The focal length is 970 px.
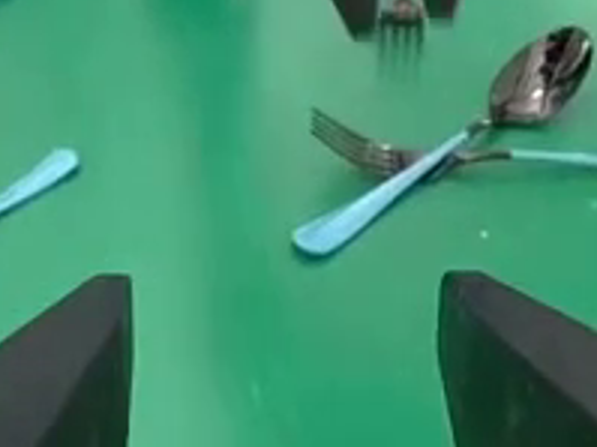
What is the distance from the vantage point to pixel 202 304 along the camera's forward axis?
396 mm

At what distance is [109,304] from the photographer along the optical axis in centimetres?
9.5

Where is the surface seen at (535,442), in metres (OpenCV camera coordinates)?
(0.020, 0.018, 0.086)

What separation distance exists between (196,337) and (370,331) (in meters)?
0.067

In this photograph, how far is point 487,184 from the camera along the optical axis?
455mm

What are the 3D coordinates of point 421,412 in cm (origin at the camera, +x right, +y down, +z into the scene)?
(4.2, 6.6, 35.4)

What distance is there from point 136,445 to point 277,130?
0.201m

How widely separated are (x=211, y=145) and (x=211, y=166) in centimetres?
1.8

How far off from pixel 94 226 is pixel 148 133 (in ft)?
0.252

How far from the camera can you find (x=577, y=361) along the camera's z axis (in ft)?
0.287

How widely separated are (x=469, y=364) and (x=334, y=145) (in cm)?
36.2

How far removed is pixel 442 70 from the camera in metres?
0.536

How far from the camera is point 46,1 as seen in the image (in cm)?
61.0

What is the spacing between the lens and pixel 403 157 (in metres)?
0.464

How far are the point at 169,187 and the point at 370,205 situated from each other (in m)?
0.095

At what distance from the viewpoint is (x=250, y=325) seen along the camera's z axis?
0.387m

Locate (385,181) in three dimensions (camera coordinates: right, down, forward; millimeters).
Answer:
(39, -20, 450)

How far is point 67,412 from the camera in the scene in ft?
0.244
